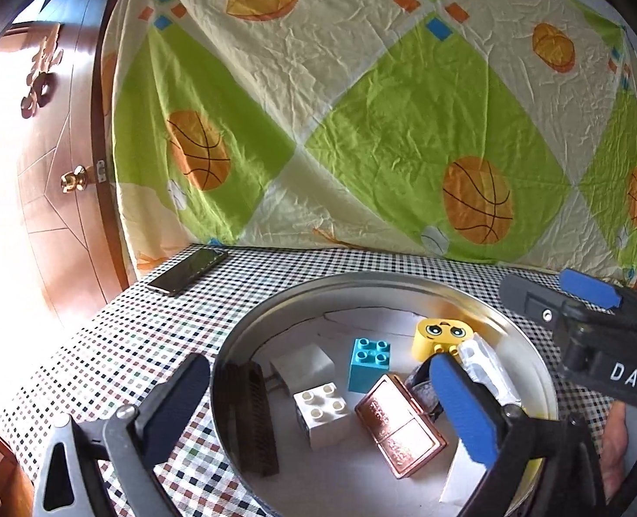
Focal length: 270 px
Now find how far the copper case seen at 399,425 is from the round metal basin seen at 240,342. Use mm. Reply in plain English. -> Going straight from the round metal basin seen at 240,342 to the copper case seen at 399,425 covers 146 millimetres.
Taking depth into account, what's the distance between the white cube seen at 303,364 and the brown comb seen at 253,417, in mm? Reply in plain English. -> The segment joining the white cube seen at 303,364 and the brown comb seen at 253,417 has a length of 72 millimetres.
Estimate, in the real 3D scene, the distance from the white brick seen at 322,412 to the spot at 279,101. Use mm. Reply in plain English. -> From the white brick seen at 322,412 to the spot at 279,101 it is 442 millimetres.
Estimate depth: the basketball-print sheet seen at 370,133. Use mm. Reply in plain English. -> Looking through the camera, the basketball-print sheet seen at 370,133 is about 390 millimetres away.
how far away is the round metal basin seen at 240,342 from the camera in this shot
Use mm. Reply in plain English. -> Relative to the camera, the round metal basin seen at 240,342 sits at a depth of 216 millimetres.
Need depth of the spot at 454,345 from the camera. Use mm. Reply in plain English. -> The spot at 454,345 has a depth from the camera of 224 millimetres.
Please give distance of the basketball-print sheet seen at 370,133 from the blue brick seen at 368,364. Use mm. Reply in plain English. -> The blue brick seen at 368,364 lies at a distance from the basketball-print sheet seen at 370,133 of about 346 millimetres.
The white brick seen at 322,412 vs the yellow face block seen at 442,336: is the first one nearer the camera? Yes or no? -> yes
